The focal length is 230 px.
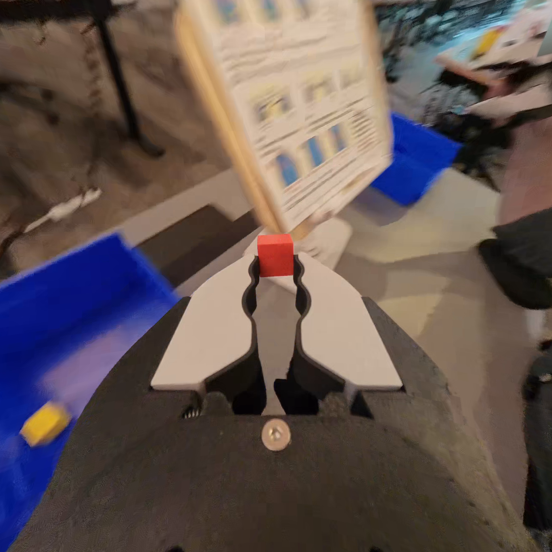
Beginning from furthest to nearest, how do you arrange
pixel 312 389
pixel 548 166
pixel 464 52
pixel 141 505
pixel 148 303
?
pixel 464 52 > pixel 548 166 > pixel 148 303 > pixel 312 389 > pixel 141 505

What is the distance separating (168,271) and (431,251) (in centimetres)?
56.9

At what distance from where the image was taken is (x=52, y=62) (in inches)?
83.71

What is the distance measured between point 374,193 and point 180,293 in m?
0.55

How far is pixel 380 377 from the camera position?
6.4 centimetres

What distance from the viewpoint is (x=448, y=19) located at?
446.3 centimetres

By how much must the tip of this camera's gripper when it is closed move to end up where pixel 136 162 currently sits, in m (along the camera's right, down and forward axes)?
(-0.970, -0.779, 1.469)

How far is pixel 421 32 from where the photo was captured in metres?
4.44

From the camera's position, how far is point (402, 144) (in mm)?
695

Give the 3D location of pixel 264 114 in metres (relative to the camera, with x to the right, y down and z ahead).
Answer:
(-0.011, -0.163, 0.235)

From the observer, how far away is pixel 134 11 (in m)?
3.17

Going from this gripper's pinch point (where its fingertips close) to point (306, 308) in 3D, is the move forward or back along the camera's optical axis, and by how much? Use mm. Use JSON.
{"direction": "back", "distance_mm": 54}

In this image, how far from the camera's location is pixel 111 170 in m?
1.53

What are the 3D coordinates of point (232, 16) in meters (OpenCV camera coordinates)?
(-0.038, -0.229, 0.205)

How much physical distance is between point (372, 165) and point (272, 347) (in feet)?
1.08

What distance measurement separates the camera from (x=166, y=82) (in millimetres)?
2272

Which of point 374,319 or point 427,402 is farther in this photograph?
point 374,319

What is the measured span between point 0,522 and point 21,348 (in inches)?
7.83

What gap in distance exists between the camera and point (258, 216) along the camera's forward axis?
25.0 cm

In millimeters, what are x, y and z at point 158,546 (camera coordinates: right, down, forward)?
(-18, 42, 36)

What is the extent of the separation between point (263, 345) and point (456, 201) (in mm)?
695

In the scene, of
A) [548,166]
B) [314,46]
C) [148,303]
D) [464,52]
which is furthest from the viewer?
[464,52]

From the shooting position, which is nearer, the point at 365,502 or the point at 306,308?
the point at 365,502

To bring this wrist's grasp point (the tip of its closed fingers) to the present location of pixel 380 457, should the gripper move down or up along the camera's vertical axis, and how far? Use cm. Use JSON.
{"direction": "down", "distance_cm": 4.6}

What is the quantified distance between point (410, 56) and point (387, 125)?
19.101 ft

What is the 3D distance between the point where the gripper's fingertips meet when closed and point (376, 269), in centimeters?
40.1

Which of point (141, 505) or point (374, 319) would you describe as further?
point (374, 319)
